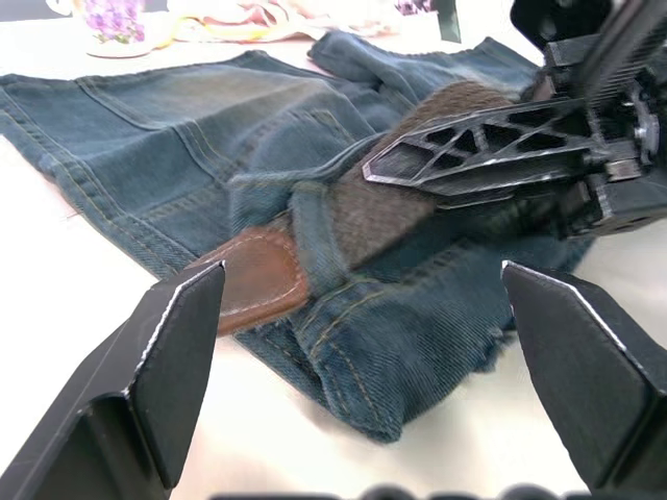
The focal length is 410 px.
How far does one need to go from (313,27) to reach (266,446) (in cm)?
57.8

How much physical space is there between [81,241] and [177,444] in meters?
0.143

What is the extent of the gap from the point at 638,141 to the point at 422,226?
0.230 ft

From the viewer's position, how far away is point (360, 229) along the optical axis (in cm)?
14.8

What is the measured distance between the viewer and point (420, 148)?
0.136 metres

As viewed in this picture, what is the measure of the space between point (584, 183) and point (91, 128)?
0.273 meters

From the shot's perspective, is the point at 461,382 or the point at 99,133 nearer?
the point at 461,382

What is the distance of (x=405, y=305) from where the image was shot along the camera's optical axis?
0.133m

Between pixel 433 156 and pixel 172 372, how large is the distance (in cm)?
10.2

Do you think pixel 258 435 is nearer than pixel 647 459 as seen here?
No

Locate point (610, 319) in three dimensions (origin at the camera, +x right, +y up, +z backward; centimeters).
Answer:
(4.7, -1.2, -6.9)

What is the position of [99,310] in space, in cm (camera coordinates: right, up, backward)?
(-8.4, -2.2, -14.8)

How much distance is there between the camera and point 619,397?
0.062 metres

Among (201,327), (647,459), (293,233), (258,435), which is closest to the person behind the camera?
(647,459)

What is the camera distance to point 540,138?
0.416ft

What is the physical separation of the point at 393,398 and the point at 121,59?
453 mm

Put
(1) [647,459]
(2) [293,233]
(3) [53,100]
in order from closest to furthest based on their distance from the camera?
(1) [647,459] < (2) [293,233] < (3) [53,100]

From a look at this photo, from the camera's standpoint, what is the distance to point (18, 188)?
21.1 cm

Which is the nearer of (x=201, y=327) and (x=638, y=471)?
(x=638, y=471)

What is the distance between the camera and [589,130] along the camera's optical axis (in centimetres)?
12.6

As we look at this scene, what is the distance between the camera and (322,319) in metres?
0.128

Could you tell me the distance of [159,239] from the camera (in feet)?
0.562

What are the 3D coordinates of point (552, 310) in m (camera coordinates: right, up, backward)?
(0.044, -0.012, -0.081)
